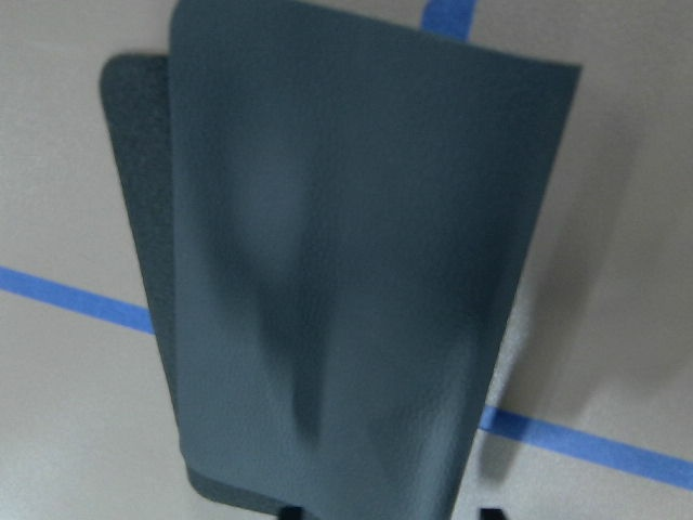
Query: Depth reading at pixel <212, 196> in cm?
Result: 12.8 centimeters
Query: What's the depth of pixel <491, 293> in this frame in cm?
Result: 11.9 centimeters
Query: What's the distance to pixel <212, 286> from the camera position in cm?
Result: 14.1 centimeters
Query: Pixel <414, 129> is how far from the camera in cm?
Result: 10.6 centimeters
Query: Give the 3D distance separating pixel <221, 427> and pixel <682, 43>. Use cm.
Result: 16.3 centimeters
